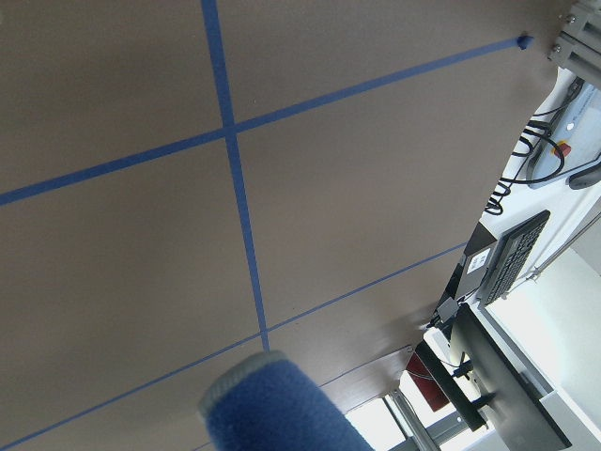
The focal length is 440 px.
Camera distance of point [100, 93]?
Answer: Around 11.7 inches.
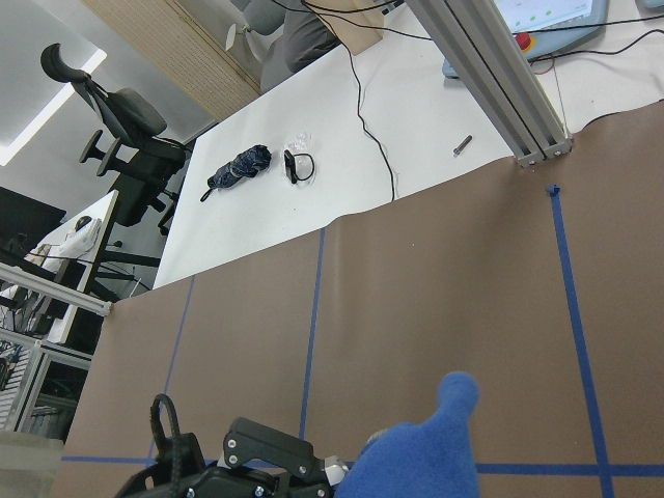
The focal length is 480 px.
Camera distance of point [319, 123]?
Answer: Around 48.9 inches.
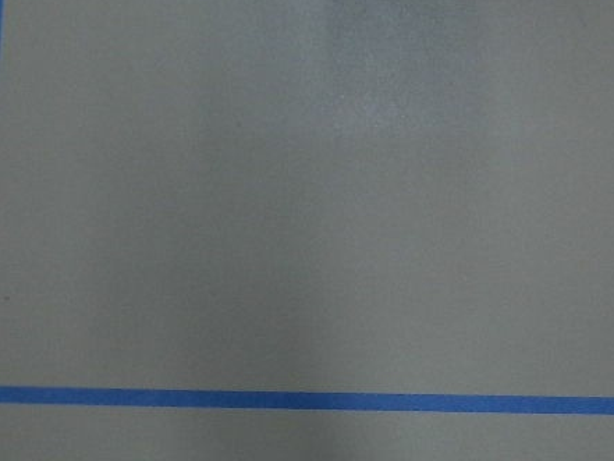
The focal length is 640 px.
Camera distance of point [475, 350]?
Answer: Around 14.7 inches.
